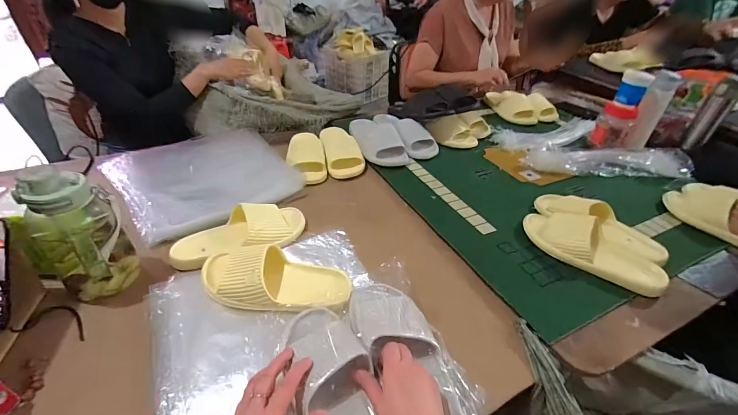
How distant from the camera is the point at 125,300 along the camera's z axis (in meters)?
0.573

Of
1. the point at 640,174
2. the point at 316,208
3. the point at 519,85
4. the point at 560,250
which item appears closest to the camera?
the point at 560,250

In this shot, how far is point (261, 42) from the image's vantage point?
117.5 cm

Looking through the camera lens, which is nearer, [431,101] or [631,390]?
[631,390]

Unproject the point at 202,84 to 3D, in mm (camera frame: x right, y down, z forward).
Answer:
(-497, -368, 1034)

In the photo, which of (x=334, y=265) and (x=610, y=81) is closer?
(x=334, y=265)

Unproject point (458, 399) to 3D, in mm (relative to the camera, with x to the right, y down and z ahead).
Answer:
(113, 243, 438)

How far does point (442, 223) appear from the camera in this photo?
2.495 ft

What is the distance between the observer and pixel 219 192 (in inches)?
30.50

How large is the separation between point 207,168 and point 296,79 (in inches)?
21.41

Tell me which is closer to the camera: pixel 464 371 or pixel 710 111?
pixel 464 371

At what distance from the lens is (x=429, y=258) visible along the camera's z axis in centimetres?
64.3

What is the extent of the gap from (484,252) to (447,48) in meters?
0.904

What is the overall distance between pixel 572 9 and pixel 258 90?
1.547 m

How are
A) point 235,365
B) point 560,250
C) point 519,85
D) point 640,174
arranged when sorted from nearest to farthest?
1. point 235,365
2. point 560,250
3. point 640,174
4. point 519,85

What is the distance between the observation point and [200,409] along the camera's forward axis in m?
0.423

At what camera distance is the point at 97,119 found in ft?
3.498

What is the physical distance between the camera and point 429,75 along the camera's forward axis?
1.343 metres

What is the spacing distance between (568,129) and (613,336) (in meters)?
0.863

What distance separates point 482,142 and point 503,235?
443 mm

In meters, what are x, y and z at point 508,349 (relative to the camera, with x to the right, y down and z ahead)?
(0.211, 0.214, 0.523)

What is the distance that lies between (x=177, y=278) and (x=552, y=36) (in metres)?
1.976

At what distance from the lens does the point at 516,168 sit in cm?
97.2
